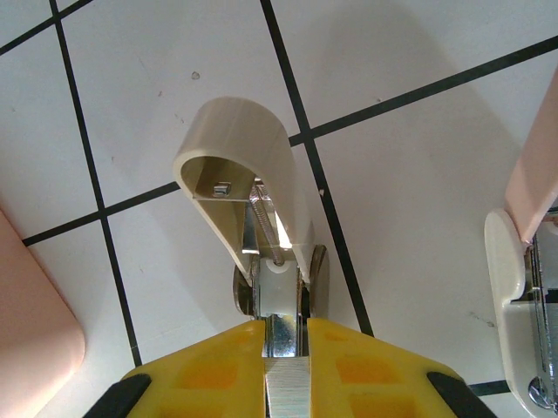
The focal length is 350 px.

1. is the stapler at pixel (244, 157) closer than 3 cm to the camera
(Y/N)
N
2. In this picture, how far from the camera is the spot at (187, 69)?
14.6 cm
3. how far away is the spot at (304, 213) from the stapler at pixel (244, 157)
3.1 cm
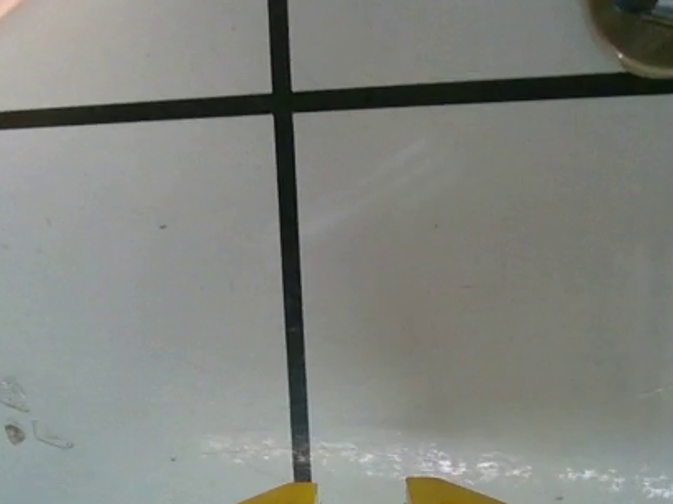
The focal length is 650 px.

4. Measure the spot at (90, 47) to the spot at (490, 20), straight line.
7.9 cm
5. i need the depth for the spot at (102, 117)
13.6 cm
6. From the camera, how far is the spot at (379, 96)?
12.0 cm
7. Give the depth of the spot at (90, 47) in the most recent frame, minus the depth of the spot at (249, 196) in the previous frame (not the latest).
5.9 cm
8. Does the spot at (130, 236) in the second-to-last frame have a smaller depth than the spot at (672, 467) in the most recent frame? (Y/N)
N
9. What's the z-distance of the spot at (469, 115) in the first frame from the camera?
11.4 cm
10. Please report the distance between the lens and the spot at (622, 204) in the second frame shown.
11.1 cm
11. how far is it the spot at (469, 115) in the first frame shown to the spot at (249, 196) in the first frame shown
8.5 cm
